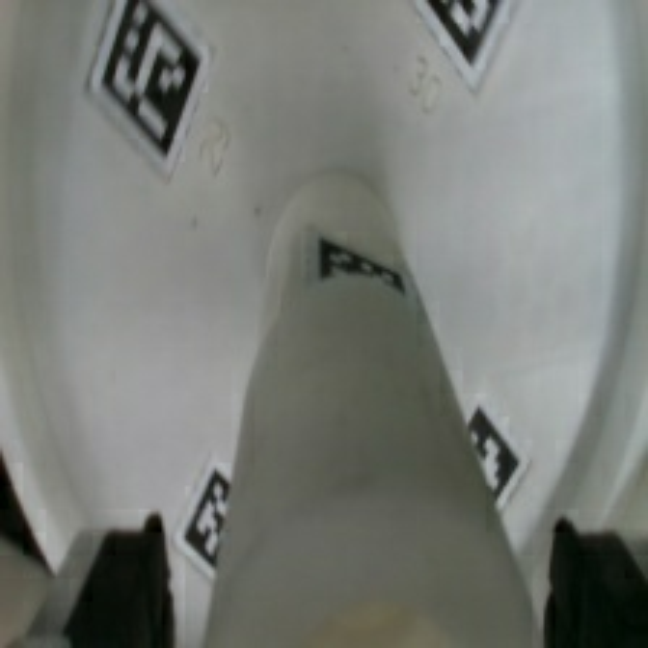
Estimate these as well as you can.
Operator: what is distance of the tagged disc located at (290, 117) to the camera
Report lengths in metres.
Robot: It's about 0.13 m away.
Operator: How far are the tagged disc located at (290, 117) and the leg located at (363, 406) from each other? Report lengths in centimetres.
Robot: Straight line: 7 cm.
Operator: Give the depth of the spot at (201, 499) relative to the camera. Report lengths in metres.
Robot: Estimated at 0.16 m.
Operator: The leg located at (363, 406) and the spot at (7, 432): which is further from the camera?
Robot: That would be the spot at (7, 432).
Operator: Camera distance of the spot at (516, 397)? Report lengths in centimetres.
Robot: I'd estimate 15 cm.
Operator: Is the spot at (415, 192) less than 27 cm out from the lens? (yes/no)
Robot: yes
